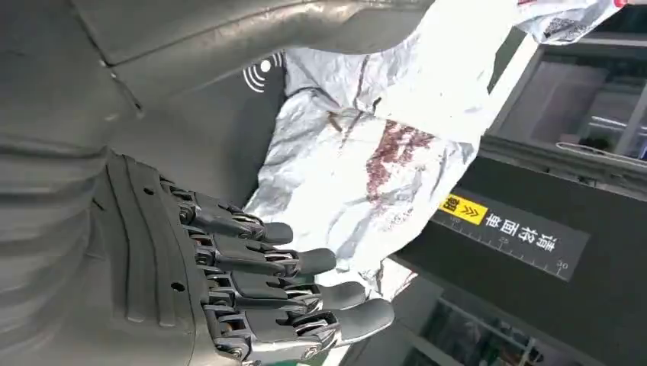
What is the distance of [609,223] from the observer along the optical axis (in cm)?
28.2

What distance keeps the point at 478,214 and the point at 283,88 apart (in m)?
0.243

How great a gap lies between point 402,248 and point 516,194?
126 mm

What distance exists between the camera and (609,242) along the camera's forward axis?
0.275 metres

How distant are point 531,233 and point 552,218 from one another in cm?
2.4

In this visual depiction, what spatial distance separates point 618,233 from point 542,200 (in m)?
0.061

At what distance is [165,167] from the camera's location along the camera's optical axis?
0.293 meters

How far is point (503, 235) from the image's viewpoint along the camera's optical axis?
1.025 ft

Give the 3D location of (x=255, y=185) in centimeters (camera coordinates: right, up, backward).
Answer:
(-7.8, 0.0, -37.8)

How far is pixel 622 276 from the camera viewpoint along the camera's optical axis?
260mm

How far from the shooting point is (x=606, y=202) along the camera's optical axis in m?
0.291

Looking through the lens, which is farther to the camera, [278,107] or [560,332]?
[278,107]

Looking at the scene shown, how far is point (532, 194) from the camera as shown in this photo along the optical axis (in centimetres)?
32.1

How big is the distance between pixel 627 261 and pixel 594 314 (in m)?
0.053

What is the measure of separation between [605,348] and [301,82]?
338 mm

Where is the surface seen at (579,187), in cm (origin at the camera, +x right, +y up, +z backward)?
(23.9, -0.2, -30.6)

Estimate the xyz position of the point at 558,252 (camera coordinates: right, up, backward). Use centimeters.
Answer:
(20.5, -5.8, -28.6)

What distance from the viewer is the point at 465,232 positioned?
330 mm

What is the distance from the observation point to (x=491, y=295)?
29.1cm
